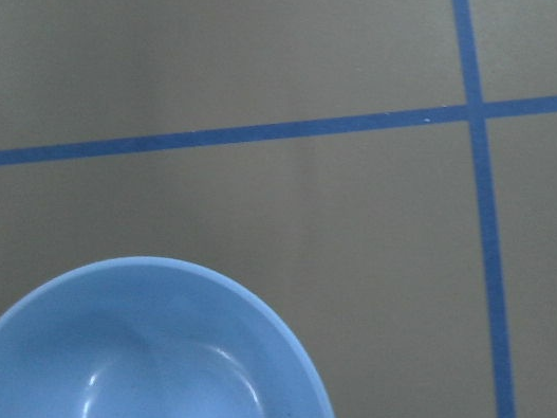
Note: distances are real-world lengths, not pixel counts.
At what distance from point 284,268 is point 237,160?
71 mm

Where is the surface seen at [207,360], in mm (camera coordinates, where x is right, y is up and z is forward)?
(-31, -67, 220)

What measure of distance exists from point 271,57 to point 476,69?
125 mm

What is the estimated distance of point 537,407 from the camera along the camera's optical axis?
259 mm

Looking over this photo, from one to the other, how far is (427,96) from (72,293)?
0.715 feet

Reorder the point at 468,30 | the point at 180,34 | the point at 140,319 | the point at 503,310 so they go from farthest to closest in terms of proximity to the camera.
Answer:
1. the point at 180,34
2. the point at 468,30
3. the point at 503,310
4. the point at 140,319

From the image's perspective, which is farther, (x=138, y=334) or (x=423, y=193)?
(x=423, y=193)

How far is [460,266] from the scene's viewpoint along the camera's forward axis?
274 millimetres

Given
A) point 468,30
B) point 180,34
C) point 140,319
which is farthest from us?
point 180,34

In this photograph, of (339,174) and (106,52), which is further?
(106,52)

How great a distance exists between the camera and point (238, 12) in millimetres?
312

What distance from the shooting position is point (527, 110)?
0.28 metres

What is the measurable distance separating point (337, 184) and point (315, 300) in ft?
0.23

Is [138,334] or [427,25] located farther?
[427,25]

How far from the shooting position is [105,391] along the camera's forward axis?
214mm

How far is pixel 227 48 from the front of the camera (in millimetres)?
309

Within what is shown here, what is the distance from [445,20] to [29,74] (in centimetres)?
26.7

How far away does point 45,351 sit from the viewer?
0.663 ft

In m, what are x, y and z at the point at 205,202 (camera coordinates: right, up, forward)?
(-0.044, 0.004, 0.298)

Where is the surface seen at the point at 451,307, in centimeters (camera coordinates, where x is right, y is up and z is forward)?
(9.7, -5.5, 27.2)

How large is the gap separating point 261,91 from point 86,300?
0.17 metres

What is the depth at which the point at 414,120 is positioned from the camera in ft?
0.95

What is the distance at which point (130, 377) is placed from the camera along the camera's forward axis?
217 millimetres
